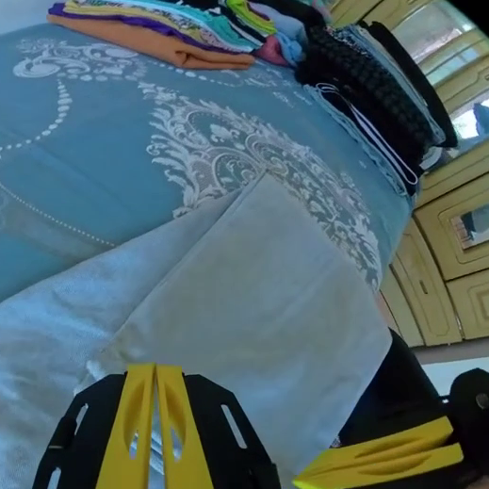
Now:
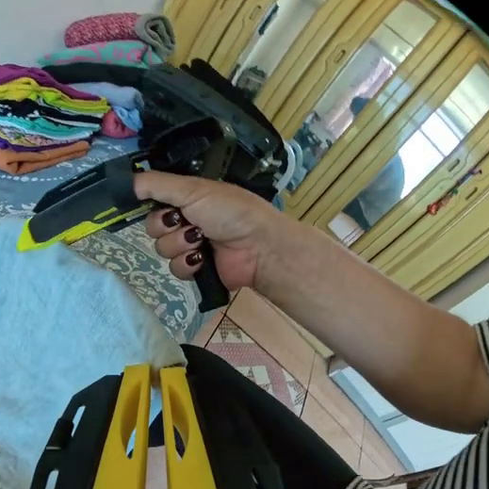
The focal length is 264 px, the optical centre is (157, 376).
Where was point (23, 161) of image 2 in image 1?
[190, 54]
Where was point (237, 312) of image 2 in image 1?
hidden
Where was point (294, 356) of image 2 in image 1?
hidden
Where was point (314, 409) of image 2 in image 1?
hidden
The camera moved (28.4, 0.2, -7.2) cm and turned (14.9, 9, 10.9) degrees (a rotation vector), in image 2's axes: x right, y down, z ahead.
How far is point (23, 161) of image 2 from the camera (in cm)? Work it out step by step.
In image 1: (190, 54)
Lens distortion: too large to triangulate
Estimated depth ≈ 58.0 cm
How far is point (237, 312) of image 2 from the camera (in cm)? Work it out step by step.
In image 1: hidden, so can't triangulate
Estimated depth ≈ 172.5 cm
